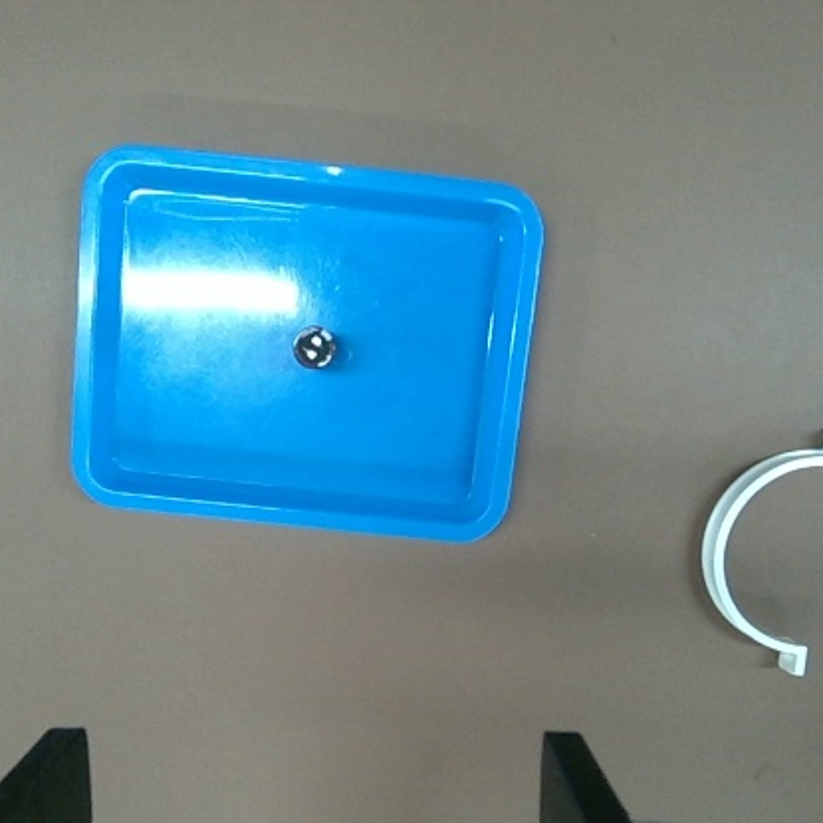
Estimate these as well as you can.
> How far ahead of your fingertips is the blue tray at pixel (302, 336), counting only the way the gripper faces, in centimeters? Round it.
39 cm.
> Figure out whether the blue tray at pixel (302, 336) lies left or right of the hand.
Left.
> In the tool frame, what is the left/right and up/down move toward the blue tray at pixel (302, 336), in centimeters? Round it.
3 cm left / 13 cm up.
